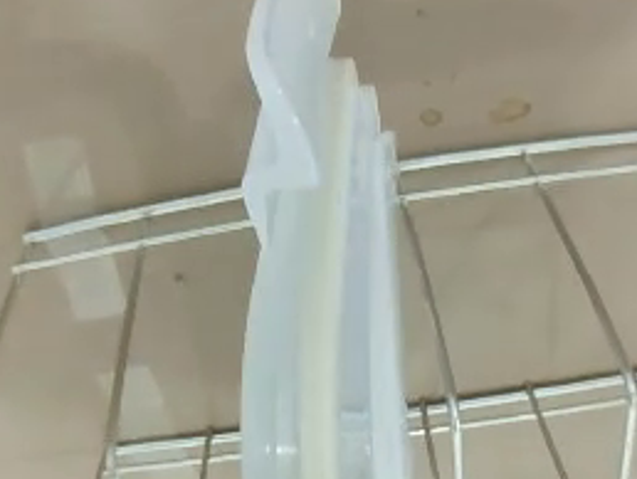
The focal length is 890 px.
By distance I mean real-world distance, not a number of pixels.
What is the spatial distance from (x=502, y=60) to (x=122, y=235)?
0.394ft

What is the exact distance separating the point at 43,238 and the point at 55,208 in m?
0.01

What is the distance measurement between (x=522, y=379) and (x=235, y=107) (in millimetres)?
133

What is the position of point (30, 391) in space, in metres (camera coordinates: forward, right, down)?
(0.292, -0.098, 0.049)

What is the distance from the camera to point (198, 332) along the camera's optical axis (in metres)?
0.28

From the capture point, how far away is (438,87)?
24.4 centimetres

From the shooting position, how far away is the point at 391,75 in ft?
0.80

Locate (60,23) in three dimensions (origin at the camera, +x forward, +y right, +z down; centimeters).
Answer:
(23.2, -6.9, -5.9)

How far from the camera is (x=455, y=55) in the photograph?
0.24 meters

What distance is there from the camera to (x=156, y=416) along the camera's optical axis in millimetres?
300

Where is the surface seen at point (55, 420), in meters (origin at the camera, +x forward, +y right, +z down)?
(0.299, -0.092, 0.061)

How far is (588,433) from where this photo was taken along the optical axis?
309mm

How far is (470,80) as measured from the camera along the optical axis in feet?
0.80

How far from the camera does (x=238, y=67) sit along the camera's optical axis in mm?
240

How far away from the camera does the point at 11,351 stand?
0.28m

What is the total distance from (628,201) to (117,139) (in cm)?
15.1
